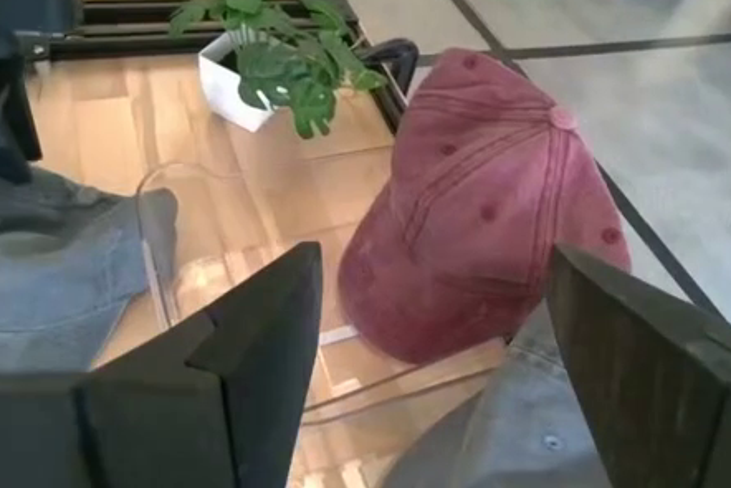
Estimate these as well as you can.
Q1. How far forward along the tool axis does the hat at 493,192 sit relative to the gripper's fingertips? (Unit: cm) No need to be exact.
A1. 20 cm from the fingertips.

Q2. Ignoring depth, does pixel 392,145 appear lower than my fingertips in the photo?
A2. No.

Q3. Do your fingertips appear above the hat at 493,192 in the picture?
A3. No.

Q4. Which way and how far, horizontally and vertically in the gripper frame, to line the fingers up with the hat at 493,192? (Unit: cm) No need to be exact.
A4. The sideways and vertical offset from the gripper's axis to the hat at 493,192 is 5 cm to the right and 5 cm down.

